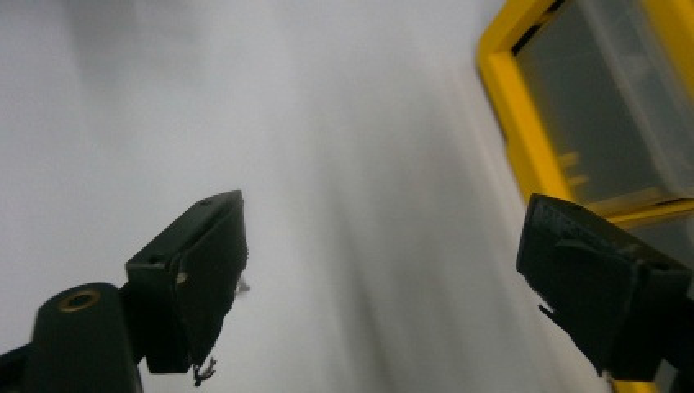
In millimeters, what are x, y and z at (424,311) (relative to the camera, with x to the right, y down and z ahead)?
(48, 70, 216)

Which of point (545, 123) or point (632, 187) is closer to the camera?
point (632, 187)

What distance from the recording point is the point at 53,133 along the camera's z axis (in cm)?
21.2

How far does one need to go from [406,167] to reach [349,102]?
0.193 ft

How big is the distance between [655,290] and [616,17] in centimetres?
14.8

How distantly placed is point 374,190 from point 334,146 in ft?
0.126

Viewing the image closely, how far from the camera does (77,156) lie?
8.30 inches

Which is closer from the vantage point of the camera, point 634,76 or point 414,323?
point 634,76

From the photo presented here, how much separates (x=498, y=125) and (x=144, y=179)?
0.769 ft

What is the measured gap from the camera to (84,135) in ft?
0.702

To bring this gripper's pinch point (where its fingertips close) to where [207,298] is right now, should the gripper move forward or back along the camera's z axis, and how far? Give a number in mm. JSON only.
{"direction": "back", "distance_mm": 37}

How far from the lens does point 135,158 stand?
0.704 ft

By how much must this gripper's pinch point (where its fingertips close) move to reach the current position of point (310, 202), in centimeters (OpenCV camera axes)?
(-3.1, -0.3, 11.0)

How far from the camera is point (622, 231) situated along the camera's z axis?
0.073 m

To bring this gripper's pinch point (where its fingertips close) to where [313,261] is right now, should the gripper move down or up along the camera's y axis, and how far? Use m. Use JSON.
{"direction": "down", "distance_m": 0.033}

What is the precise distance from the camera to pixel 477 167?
0.241 metres

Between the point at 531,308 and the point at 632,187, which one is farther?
the point at 531,308

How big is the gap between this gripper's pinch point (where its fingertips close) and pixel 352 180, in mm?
117

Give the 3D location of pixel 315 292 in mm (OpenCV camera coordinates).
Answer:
(-19, 57, 211)

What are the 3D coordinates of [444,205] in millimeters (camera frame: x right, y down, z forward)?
(64, 6, 232)

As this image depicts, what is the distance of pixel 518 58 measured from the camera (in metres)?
0.228

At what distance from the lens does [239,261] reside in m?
0.092

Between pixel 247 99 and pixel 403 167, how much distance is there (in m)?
0.111

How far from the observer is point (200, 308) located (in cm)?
7.3

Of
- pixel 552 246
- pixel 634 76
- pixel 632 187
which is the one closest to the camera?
pixel 552 246

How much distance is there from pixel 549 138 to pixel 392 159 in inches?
3.86

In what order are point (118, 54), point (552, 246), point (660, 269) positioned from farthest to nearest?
point (118, 54), point (552, 246), point (660, 269)
